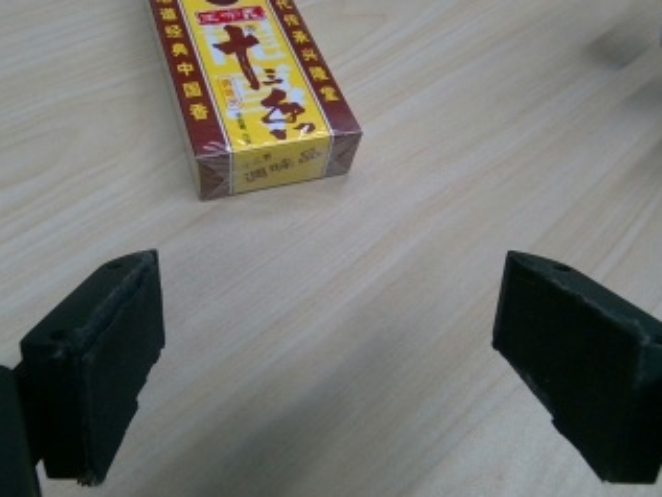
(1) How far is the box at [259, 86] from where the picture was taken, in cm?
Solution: 16 cm
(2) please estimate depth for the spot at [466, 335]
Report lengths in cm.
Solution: 16 cm
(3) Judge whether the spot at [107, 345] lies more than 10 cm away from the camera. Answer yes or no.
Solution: No
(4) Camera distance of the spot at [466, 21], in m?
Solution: 0.25 m
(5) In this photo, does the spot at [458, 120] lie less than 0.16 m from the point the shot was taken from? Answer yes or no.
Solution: No
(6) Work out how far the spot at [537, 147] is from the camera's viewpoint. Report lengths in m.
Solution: 0.21 m
